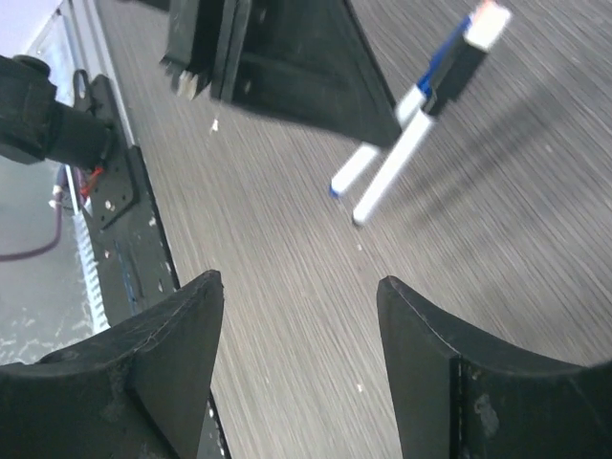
Q1. Which of the spot at pixel 294,51 or the spot at pixel 449,123 is the shorter distance from the camera?
A1. The spot at pixel 294,51

Q2. Which is closer to the camera if you compare the spot at pixel 196,66 and the spot at pixel 169,227?
A2. The spot at pixel 196,66

Q3. Please tell me the depth of the spot at pixel 142,430 as seen from the camera. (Unit: metres)
A3. 0.075m

Q4. hey which is further back, the spot at pixel 321,217 or the spot at pixel 187,203
A4. The spot at pixel 187,203

Q5. Can you estimate how far the spot at pixel 321,217 is from the spot at pixel 187,203 (metres)?
A5. 0.153m

Q6. how far away is the spot at pixel 294,51 from the spot at pixel 142,430
(Unit: metres)
A6. 0.152m

